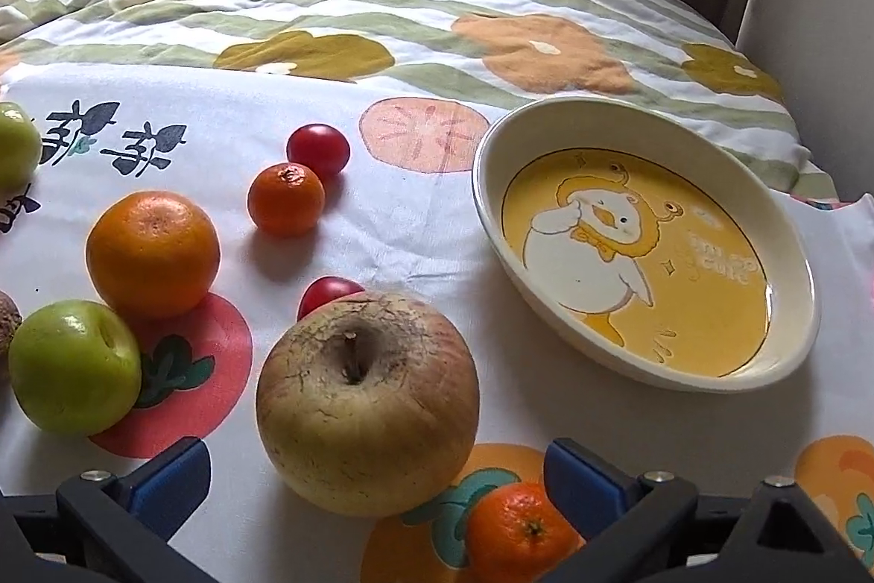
Q1. Which is at less depth: the big yellowish apple or the yellow duck dish?
A1. The big yellowish apple.

Q2. Judging by the image, how wide do you think the big yellowish apple is? Use centimetres. No need to be exact. Write numbers in words.
A2. Seven centimetres.

Q3. Find the depth of the small tangerine. Use centimetres. No need to be exact. Write numbers in words.
A3. Sixteen centimetres.

Q4. What is the distance between the yellow duck dish at x=806, y=294 and the big yellowish apple at x=365, y=400, measured point to point? Use centimetres. No need to be exact. Write numbers in words.
A4. Twenty-four centimetres.

